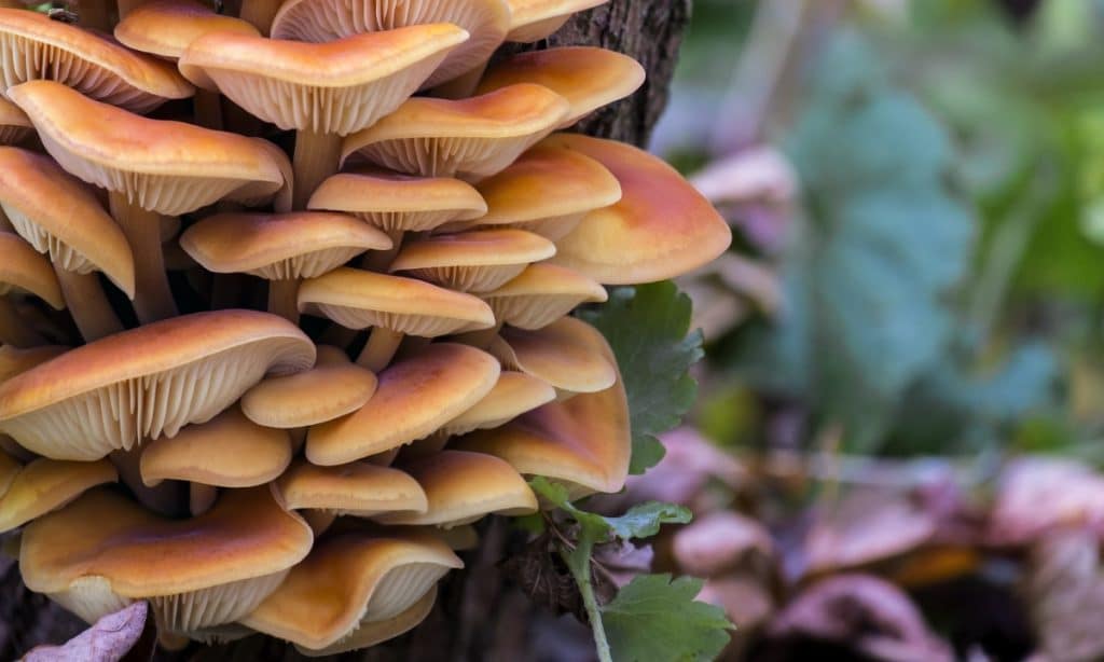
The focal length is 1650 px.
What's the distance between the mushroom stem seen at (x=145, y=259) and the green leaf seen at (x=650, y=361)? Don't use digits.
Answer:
eleven centimetres
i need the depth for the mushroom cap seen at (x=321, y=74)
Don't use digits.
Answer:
twenty-five centimetres
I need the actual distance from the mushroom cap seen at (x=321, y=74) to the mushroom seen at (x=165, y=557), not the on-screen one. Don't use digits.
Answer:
nine centimetres
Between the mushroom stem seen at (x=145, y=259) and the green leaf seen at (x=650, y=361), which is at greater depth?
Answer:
the green leaf
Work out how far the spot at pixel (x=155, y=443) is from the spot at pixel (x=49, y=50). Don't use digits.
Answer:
seven centimetres
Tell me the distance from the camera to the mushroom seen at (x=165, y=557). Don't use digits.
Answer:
twenty-seven centimetres
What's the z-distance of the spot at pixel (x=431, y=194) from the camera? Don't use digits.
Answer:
twenty-seven centimetres
